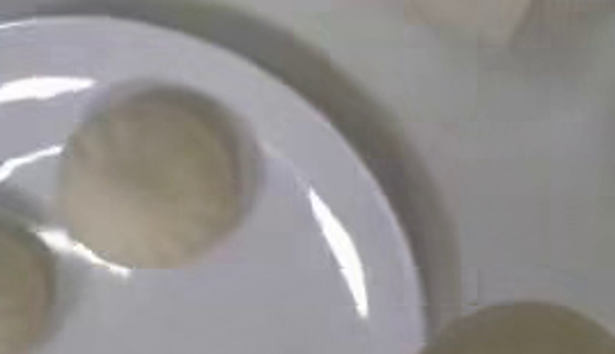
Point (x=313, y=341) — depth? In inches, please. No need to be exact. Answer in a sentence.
The distance from the camera to point (x=313, y=341) is 18 in.
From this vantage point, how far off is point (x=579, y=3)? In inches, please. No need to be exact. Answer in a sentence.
Seen from the camera, point (x=579, y=3) lies at a depth of 18 in.
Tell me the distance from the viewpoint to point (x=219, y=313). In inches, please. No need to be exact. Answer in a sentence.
The image puts point (x=219, y=313) at a depth of 18 in.
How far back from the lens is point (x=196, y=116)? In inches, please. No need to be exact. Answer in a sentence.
The depth of point (x=196, y=116) is 17 in.
